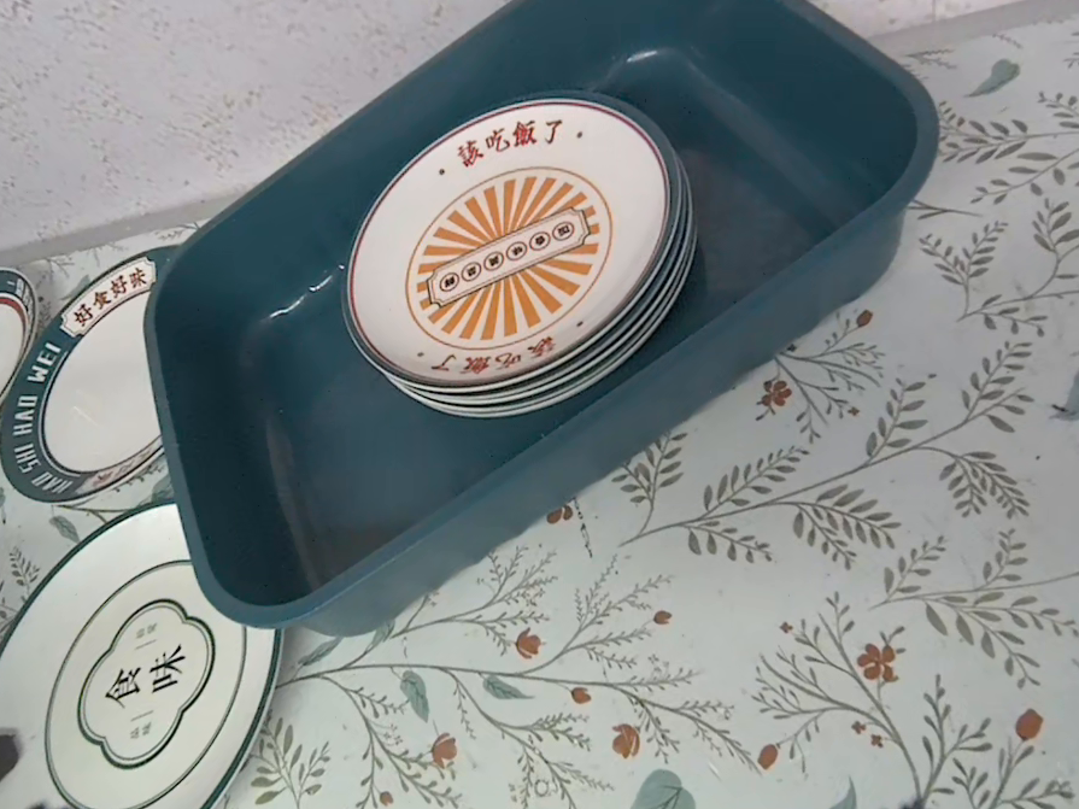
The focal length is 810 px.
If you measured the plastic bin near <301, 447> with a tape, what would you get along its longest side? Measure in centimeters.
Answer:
35.1 centimeters
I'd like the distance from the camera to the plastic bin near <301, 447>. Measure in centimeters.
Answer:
44.3 centimeters
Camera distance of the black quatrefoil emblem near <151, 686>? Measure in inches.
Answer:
16.1 inches
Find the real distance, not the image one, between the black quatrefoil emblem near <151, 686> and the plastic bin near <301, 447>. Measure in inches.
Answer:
5.3 inches
